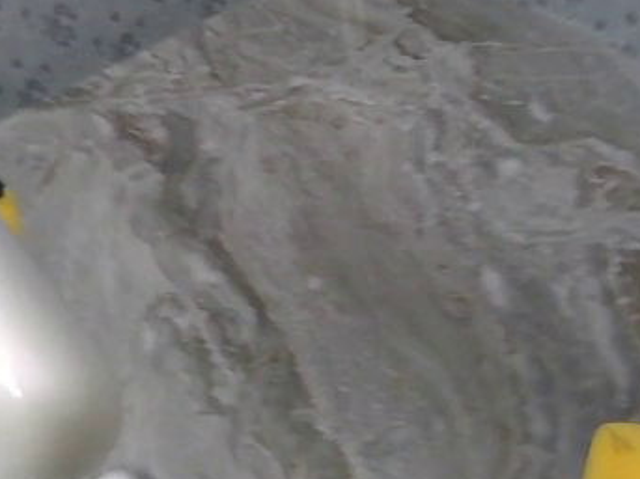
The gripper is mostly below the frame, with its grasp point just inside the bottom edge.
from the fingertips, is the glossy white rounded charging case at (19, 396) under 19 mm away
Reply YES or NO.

NO

